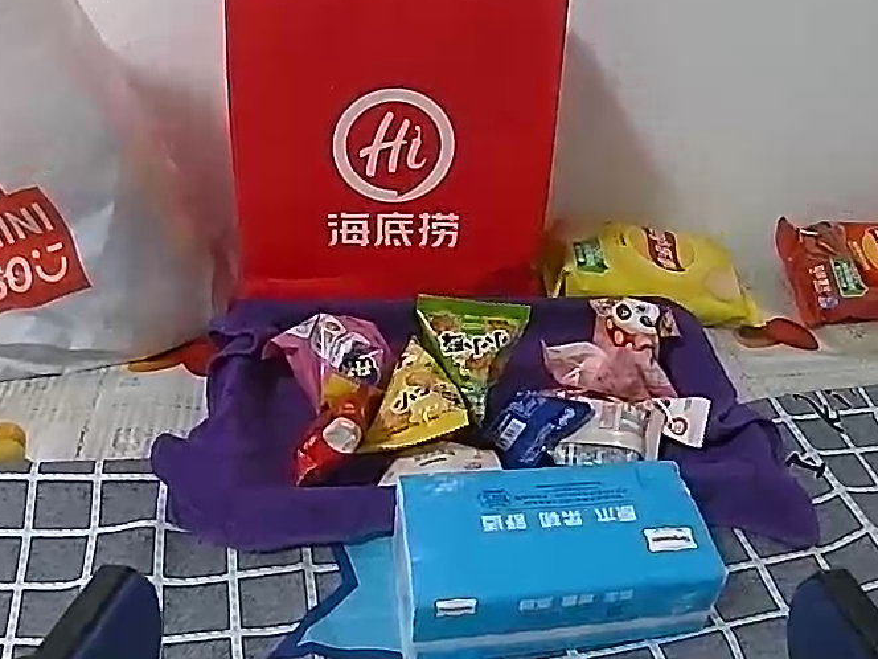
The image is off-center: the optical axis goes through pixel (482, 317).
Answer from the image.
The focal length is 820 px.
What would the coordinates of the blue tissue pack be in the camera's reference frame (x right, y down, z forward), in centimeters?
(1.5, 9.9, 37.2)

